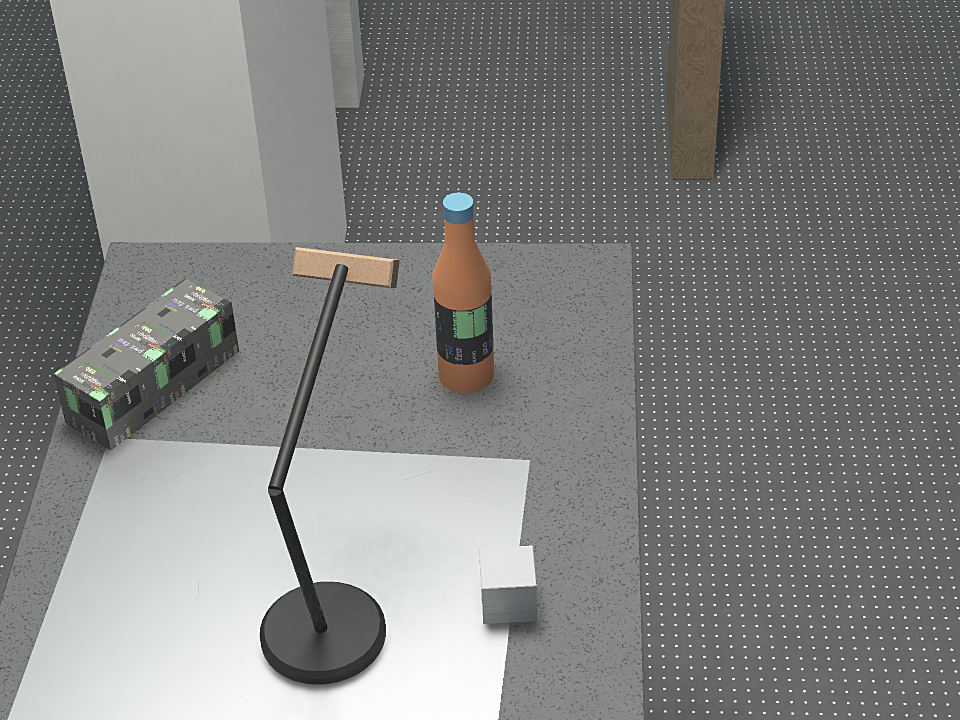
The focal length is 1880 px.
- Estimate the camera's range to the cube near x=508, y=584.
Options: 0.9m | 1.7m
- 1.7m
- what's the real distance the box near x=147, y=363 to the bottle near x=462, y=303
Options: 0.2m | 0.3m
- 0.3m
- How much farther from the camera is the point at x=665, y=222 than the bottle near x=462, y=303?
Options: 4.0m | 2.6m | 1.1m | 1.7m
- 1.7m
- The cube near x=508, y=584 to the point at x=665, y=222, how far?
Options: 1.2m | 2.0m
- 2.0m
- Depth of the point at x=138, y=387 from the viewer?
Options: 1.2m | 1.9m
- 1.9m
